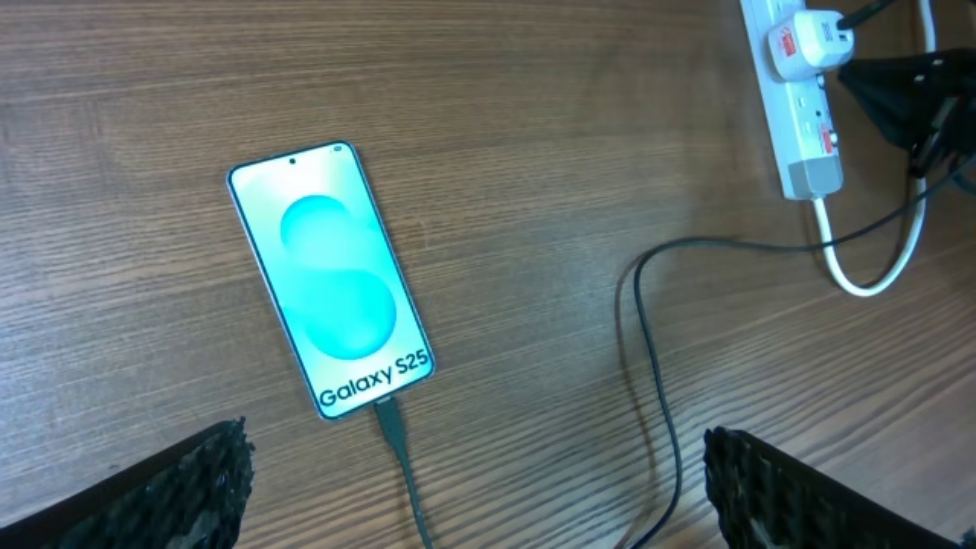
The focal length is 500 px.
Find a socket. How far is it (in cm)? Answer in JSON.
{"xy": [795, 99], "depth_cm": 42.0}
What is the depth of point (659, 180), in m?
0.382
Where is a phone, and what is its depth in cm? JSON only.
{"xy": [299, 191], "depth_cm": 27.0}
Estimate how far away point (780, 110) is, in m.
0.427
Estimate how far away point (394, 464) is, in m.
0.284
